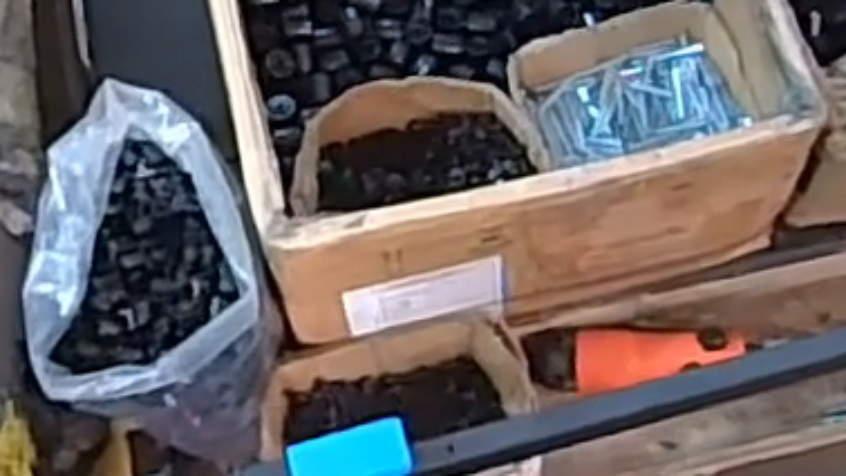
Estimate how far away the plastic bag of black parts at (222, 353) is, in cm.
84.8
